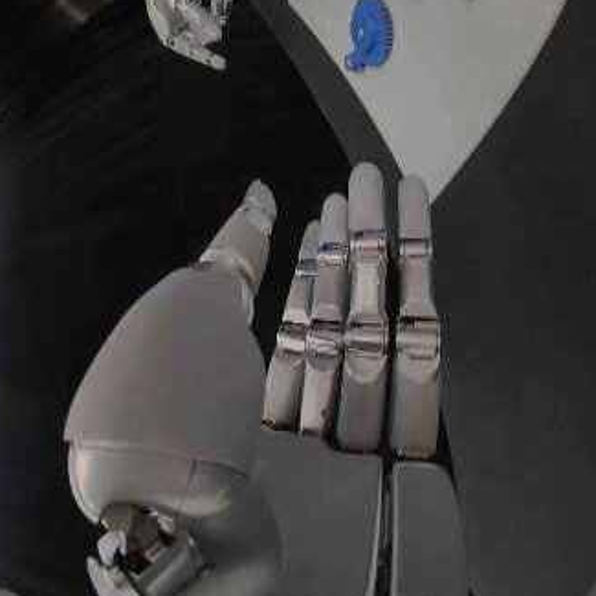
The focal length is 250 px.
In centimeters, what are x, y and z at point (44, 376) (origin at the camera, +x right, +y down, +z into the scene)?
(-76.2, 21.2, 48.3)

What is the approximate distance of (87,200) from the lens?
59.6 centimetres

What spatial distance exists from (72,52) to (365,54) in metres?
1.595

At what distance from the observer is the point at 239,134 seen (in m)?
0.651

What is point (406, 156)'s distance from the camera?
0.791 feet

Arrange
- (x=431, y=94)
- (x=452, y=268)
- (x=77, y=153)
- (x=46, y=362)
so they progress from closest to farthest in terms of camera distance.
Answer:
(x=431, y=94), (x=452, y=268), (x=46, y=362), (x=77, y=153)

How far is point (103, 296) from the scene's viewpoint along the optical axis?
1.817ft

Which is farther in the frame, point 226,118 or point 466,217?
point 226,118

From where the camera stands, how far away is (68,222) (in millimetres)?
579

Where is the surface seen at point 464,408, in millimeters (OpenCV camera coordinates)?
(202, 104, 255)

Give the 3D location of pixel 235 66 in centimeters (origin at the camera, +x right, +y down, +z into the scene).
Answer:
(-19.2, -65.3, 70.4)

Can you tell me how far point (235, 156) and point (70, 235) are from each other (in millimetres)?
593

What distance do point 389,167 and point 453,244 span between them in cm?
11.4

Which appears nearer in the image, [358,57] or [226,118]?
[358,57]

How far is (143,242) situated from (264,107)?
1.612ft

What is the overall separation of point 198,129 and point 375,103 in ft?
1.995

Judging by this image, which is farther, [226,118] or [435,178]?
[226,118]

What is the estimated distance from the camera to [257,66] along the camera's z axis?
70.6 centimetres

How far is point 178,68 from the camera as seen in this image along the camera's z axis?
2.282 feet

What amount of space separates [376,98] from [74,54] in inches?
62.19

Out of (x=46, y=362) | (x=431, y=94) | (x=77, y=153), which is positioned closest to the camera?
(x=431, y=94)

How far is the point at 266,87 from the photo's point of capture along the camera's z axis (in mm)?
689

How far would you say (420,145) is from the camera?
0.213 m
